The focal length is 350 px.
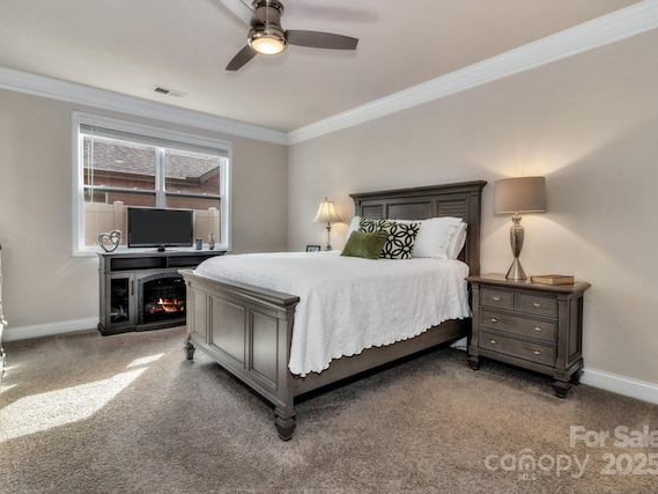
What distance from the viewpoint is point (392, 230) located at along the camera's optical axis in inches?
127

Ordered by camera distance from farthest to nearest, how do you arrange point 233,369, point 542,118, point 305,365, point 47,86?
point 47,86 > point 542,118 > point 233,369 > point 305,365

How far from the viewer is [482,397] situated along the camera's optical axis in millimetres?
2429

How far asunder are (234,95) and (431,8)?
7.65 ft

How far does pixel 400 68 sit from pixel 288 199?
9.24ft

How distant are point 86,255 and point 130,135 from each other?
149cm

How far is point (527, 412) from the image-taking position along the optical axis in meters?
2.23

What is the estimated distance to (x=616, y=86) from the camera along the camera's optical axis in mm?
2557

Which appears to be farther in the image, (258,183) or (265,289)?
(258,183)

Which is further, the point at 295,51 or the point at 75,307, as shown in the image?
the point at 75,307

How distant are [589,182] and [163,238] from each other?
4344 mm

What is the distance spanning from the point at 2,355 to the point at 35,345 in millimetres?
516

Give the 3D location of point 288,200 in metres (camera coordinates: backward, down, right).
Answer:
(-5.58, -0.75, -0.66)

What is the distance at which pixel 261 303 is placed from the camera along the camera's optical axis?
2040 millimetres

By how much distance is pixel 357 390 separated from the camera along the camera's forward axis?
8.20ft

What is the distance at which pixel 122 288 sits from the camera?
12.4 feet

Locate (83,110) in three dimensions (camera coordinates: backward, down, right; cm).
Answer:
(-373, -150, -271)

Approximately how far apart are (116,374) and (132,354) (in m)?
0.45

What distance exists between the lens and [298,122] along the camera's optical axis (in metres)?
4.89

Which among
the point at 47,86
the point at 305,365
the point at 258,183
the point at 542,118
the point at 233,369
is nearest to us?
the point at 305,365

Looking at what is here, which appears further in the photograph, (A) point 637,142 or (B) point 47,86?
(B) point 47,86

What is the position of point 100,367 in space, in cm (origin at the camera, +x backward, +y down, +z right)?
(-282, 100, -191)

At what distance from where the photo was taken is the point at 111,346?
3328mm
